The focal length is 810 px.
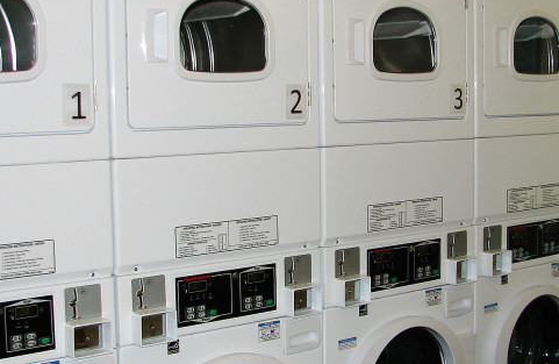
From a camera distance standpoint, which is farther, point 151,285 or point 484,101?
point 484,101

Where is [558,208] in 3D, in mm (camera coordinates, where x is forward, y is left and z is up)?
(3686, -1247, -120)

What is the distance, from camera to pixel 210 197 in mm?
2563

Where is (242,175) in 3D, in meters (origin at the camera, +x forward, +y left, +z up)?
(2.63, 0.12, 0.02)

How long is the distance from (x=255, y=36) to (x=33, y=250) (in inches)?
39.2

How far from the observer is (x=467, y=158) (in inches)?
130

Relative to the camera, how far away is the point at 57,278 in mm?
2282

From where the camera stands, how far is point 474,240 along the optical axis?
3.35m

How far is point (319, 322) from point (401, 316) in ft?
1.37

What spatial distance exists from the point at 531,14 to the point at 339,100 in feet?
3.73

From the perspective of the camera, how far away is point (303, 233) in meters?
2.80

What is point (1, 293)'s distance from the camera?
218 cm

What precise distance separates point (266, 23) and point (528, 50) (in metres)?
1.41

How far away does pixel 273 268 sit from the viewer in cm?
273

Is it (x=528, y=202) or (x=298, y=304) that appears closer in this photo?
(x=298, y=304)

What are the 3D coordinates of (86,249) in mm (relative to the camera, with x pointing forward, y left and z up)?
(2324, 559, -195)

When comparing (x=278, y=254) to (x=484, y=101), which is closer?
(x=278, y=254)

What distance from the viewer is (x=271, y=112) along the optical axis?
2.68m

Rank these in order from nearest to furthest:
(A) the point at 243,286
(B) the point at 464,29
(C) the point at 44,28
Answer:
(C) the point at 44,28 → (A) the point at 243,286 → (B) the point at 464,29

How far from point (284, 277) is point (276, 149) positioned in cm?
44

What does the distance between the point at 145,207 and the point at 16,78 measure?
54 centimetres

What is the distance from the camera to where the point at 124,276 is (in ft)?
7.87

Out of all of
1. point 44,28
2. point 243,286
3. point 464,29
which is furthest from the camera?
point 464,29
